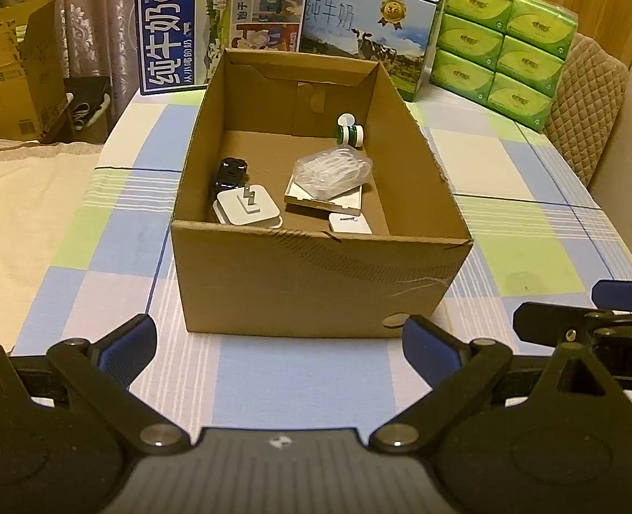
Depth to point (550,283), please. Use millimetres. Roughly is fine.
I'd estimate 443 millimetres.

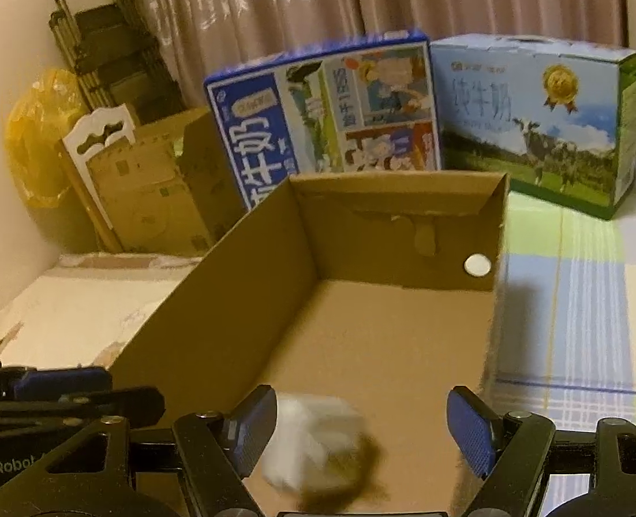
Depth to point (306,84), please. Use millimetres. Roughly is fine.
I'd estimate 494 millimetres.

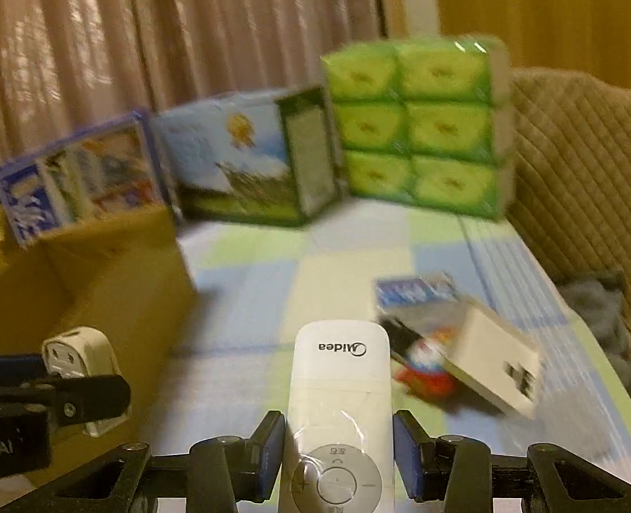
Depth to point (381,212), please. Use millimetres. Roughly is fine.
I'd estimate 652 millimetres.

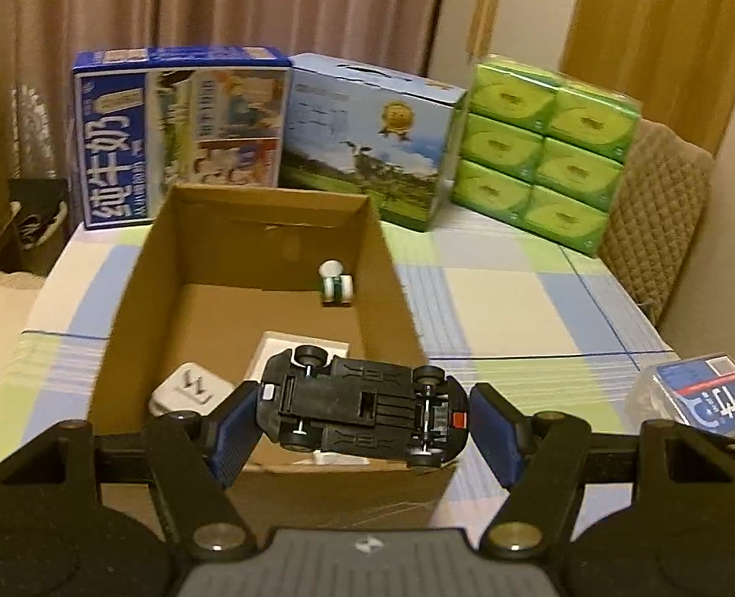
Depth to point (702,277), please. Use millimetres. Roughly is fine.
I'd estimate 1036 millimetres.

